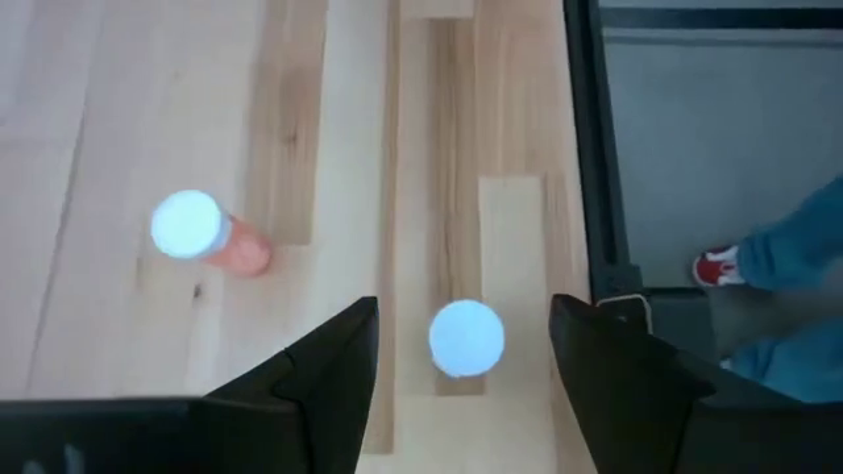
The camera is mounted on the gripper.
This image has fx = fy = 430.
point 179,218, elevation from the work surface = 6 centimeters
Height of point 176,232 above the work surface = 6 centimeters
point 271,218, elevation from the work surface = 0 centimeters
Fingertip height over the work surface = 10 centimeters
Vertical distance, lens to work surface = 22 centimeters
